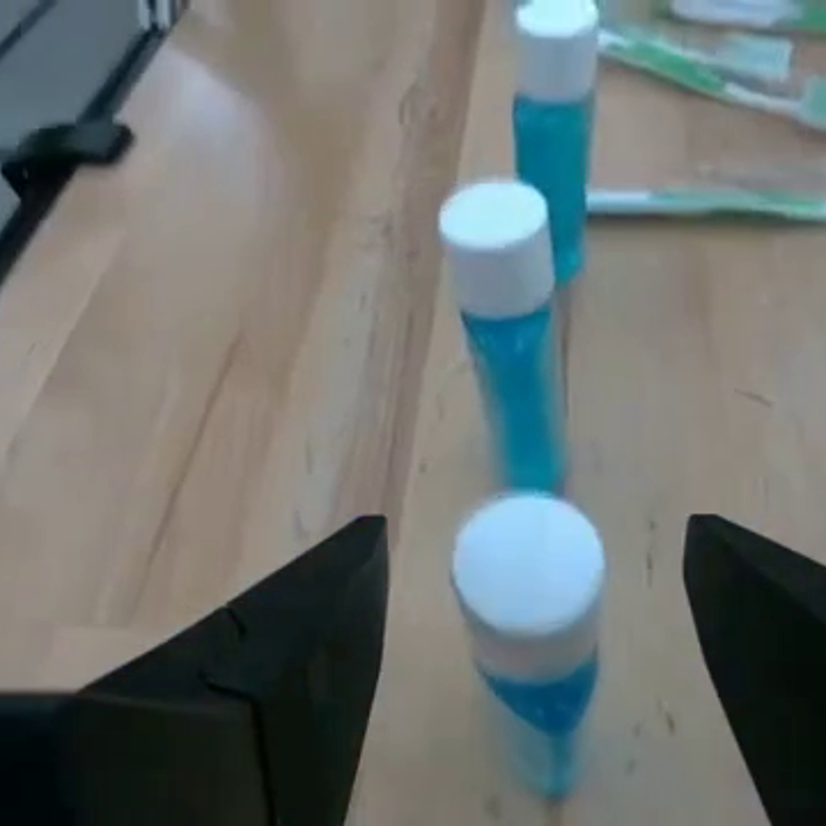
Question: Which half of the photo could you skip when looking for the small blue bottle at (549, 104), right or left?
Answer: Left

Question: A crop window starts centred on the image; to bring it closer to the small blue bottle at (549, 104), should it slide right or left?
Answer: Right

